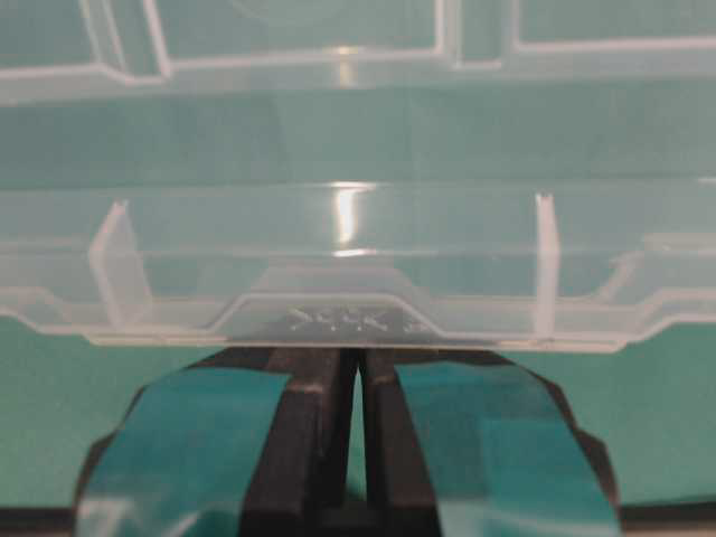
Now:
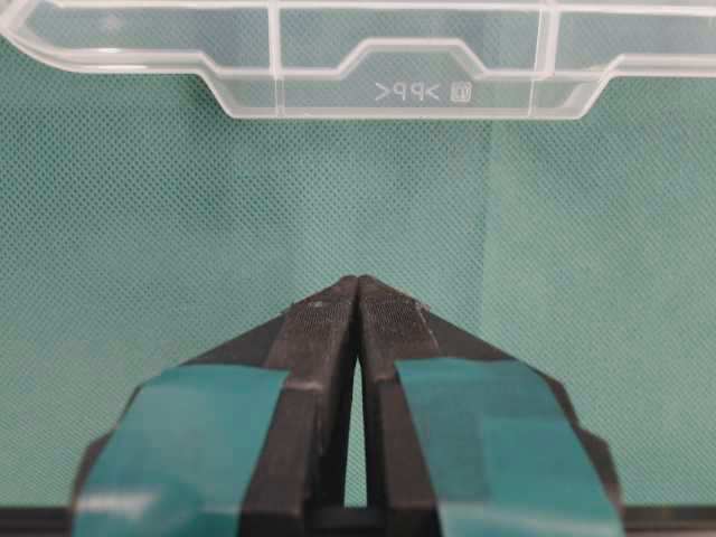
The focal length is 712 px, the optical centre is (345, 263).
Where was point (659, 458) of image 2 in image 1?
[569, 363]
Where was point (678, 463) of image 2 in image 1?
[584, 366]
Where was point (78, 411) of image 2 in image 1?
[151, 356]
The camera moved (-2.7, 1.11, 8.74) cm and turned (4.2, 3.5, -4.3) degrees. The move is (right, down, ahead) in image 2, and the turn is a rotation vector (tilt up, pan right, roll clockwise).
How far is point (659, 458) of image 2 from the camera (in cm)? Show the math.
In image 1: (569, 363)
Lens distortion: small
Without the rotation = (569, 363) rotated by (-4.2, -3.5, 4.3) degrees = (515, 430)
Shift in x = 515 - 659 = -144 px
Pixels from centre = 515 - 345 = 170 px
Depth = (focal length * move right - pixels from centre * move ahead) / shift = (712 * (-2.7) - 170 * 8.74) / (-144) = (-1922.4 - 1485.8) / (-144) = -3408.2 / (-144) = 23.7 cm
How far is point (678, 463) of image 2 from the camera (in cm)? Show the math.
In image 1: (584, 366)
Lens distortion: small
Without the rotation = (584, 366) rotated by (-4.2, -3.5, 4.3) degrees = (529, 434)
Shift in x = 529 - 678 = -149 px
Pixels from centre = 529 - 345 = 184 px
Depth = (focal length * move right - pixels from centre * move ahead) / shift = (712 * (-2.7) - 184 * 8.74) / (-149) = (-1922.4 - 1608.16) / (-149) = -3530.56 / (-149) = 23.7 cm
